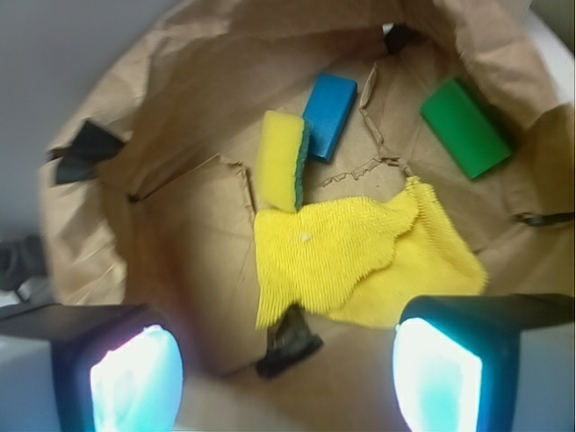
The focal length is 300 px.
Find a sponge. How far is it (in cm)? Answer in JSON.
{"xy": [283, 161], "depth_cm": 19.2}
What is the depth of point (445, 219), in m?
0.17
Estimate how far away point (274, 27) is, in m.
0.18
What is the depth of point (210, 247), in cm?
23.2
